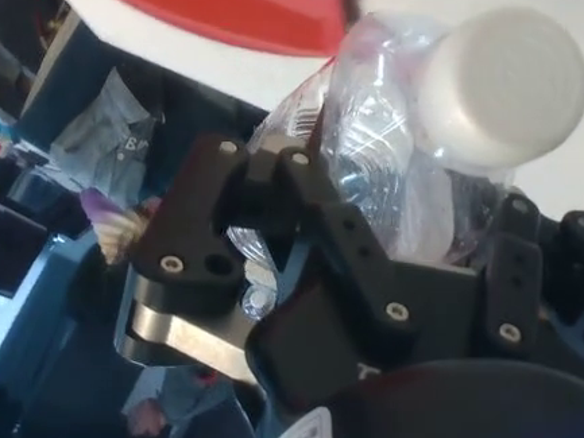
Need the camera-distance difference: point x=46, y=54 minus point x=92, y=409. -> -8.4 ft.
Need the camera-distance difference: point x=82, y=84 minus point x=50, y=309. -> -8.2 ft.
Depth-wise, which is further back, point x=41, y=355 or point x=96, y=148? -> Point x=41, y=355.
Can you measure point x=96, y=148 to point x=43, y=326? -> 9.1 ft.
